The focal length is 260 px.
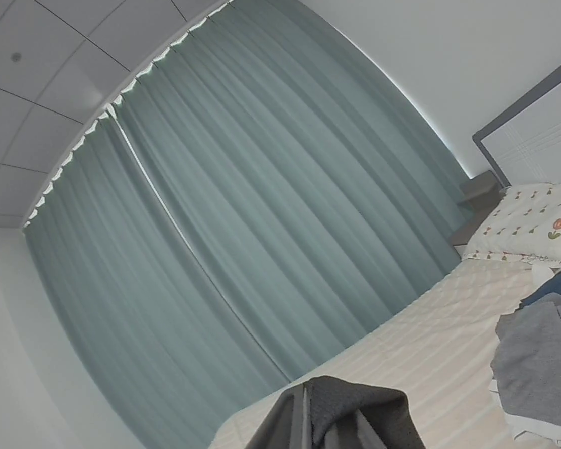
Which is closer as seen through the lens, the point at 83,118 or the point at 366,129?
the point at 366,129

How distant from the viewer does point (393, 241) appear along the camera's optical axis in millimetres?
1460

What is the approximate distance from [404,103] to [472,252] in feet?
3.352

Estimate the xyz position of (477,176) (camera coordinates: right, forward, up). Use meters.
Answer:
(1.115, 1.241, 0.304)

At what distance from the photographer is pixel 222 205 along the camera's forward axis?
1685mm

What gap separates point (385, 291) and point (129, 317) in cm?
185.8

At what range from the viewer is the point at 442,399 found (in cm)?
45.0

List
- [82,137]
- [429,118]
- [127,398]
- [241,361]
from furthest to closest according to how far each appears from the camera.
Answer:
[82,137], [127,398], [241,361], [429,118]

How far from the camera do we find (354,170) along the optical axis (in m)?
1.537

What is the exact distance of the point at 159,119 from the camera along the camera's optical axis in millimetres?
1846

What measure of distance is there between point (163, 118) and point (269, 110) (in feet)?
2.709

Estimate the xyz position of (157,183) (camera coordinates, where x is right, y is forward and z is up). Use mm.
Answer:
(-883, 1798, 306)

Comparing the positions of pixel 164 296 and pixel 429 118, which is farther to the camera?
pixel 164 296

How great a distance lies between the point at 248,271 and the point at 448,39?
1.613 metres

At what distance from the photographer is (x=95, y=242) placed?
1.897 m

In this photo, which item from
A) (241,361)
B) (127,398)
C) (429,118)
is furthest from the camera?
(127,398)

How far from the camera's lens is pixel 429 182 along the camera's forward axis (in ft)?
4.737

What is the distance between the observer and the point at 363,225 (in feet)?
4.930

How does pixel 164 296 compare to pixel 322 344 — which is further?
pixel 164 296

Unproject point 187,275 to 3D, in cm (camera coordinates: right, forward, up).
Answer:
(-63.2, 170.1, -33.4)

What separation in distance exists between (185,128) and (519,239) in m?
1.996

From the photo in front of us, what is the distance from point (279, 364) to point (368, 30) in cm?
213.4

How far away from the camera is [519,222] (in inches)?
28.75
